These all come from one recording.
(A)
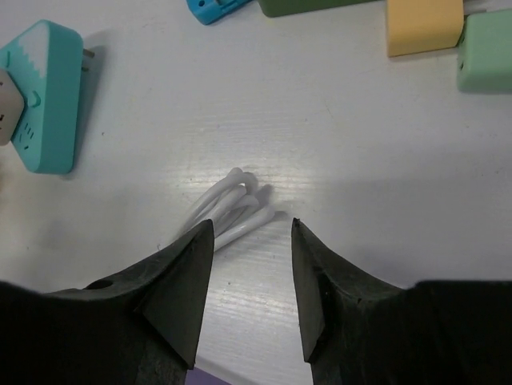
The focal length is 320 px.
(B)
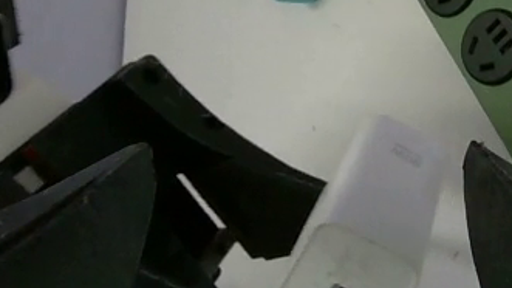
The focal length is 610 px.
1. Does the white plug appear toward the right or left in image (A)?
Left.
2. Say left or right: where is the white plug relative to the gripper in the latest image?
Right.
